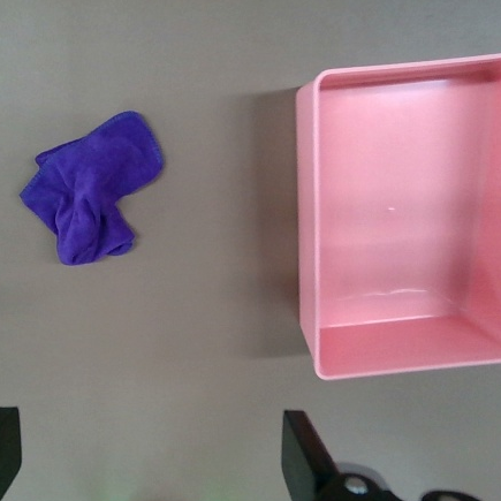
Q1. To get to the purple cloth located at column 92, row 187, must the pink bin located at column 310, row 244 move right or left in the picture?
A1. left

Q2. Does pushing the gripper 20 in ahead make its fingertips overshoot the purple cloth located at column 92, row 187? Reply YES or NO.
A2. YES

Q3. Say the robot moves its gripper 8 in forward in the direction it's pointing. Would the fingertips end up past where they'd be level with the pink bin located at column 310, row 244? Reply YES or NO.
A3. NO

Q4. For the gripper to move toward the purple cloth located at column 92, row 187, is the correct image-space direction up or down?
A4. up

